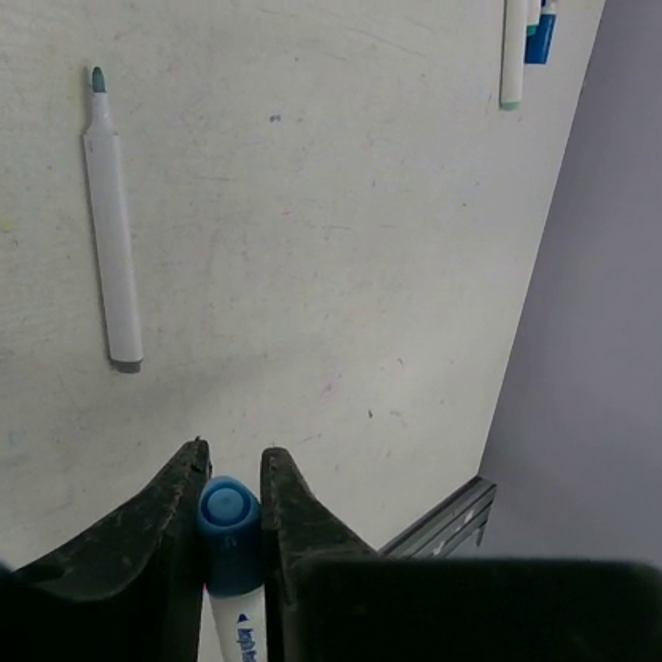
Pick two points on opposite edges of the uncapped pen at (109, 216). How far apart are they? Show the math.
True span ≈ 11.3 cm
Edge pixels: (92, 67), (127, 372)
Span in pixels = √((127 - 92)² + (372 - 67)²) = 307 px
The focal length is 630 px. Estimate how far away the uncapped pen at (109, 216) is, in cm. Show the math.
Depth = focal length × true span / span in pixels = 630 × 11.3 / 307 = 23.2 cm
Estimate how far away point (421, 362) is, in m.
0.493
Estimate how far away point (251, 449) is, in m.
0.356
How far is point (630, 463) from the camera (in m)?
0.654
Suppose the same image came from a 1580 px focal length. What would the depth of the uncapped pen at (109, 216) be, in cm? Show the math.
Depth = focal length × true span / span in pixels = 1580 × 11.3 / 307 = 58.2 cm
